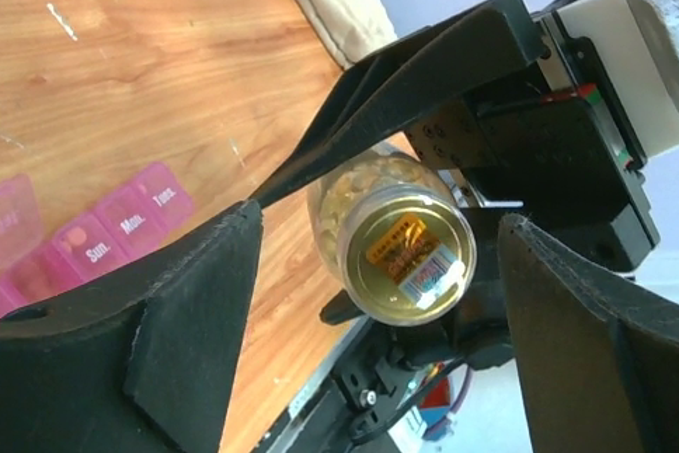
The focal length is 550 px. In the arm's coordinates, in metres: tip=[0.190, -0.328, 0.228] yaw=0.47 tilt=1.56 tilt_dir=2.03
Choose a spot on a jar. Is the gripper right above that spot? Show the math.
Jar: pixel (392, 233)
Spot straight below the gripper: (371, 225)
Error right in the image: about 0.007 m
Error up in the image: about 0.000 m
Image right, in the arm's axes = (cos(yaw), sin(yaw)) = (cos(0.47), sin(0.47)) = (0.892, 0.453)
Image up, in the arm's axes = (-sin(yaw), cos(yaw)) = (-0.453, 0.892)
Move = error right * image right + error up * image up = 0.007 * (0.892, 0.453) + 0.000 * (-0.453, 0.892) = (0.006, 0.003) m
Target = tip + move = (0.190, -0.328) + (0.006, 0.003) = (0.196, -0.325) m
Length of the move = sqrt(0.006^2 + 0.003^2) = 0.007 m
Lined up (within 0.02 m)? 0.007 < 0.02, so yes
